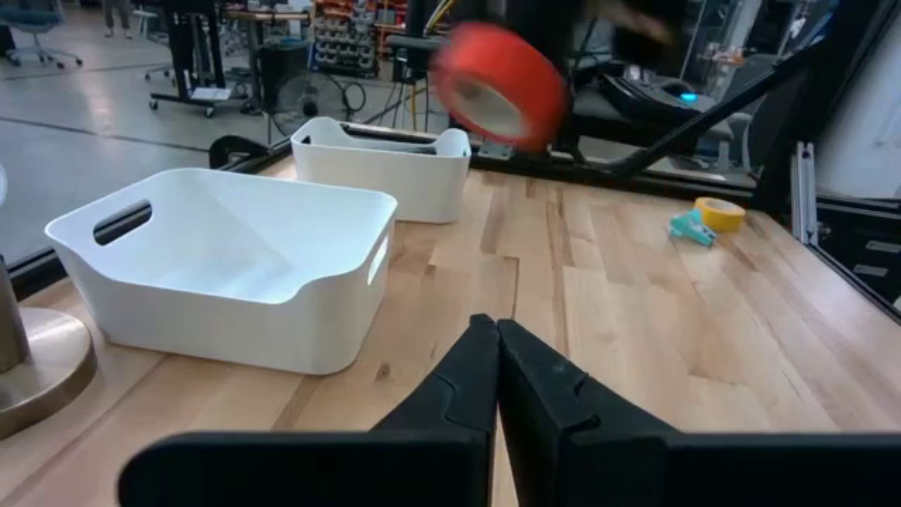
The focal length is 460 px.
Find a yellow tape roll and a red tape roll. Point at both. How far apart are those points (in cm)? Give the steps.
Yellow tape roll: at (721, 213), depth ≈ 57.5 cm
Red tape roll: at (501, 85), depth ≈ 20.2 cm
Offset across the image ≈ 31.9 cm
Depth offset = 57.5 − 20.2 = 37.3 cm
Straight-line distance = √(offset across the image² + depth offset²) = √(31.9² + 37.3²) = 49.1 cm
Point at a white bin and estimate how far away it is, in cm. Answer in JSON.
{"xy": [242, 282], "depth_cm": 37.5}
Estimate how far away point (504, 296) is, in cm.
39.9
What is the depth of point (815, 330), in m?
0.402
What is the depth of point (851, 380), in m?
0.341
